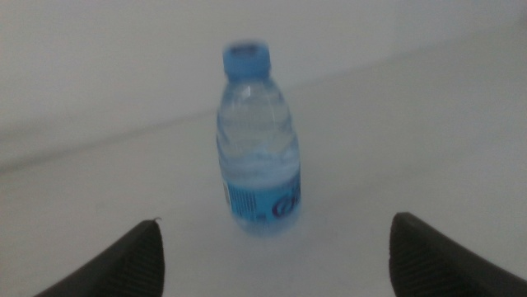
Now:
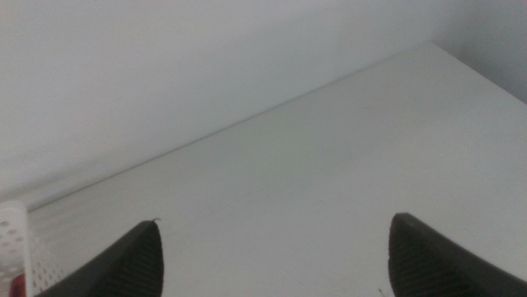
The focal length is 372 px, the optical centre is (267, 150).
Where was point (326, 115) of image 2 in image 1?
[380, 81]
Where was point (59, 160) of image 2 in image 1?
[18, 98]
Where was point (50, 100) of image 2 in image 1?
out of view
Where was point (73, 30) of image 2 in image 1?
out of view
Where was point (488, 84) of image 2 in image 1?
out of view
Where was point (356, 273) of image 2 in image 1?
hidden
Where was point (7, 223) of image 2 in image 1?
out of view
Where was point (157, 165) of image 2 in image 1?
[152, 130]
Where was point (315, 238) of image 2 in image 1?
[364, 216]
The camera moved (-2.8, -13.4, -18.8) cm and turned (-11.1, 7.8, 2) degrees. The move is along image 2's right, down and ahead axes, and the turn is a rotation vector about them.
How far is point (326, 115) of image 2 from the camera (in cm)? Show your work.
Same point in image 1: (380, 81)
Lens distortion: small
With the camera's turn undone = (380, 81) rotated by (11.1, -7.8, -2) degrees = (327, 3)
Disparity in y = 3 - 115 = -112 px
Pixels from centre = 3 - 150 = -147 px
Depth = (focal length × move down - pixels from centre × move ahead) / disparity = (372 × (-13.4) - (-147) × (-18.8)) / (-112) = (-4984.8 - 2763.6) / (-112) = -7748.4 / (-112) = 69.2 cm
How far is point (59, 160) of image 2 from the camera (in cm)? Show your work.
Same point in image 1: (18, 98)
Lens distortion: small
With the camera's turn undone = (18, 98) rotated by (11.1, -7.8, -2) degrees = (-82, 22)
Disparity in x = -82 - 59 = -141 px
Pixels from centre = -82 - 267 = -349 px
Depth = (focal length × move right - pixels from centre × move ahead) / disparity = (372 × (-2.8) - (-349) × (-18.8)) / (-141) = (-1041.6 - 6561.2) / (-141) = -7602.8 / (-141) = 53.9 cm
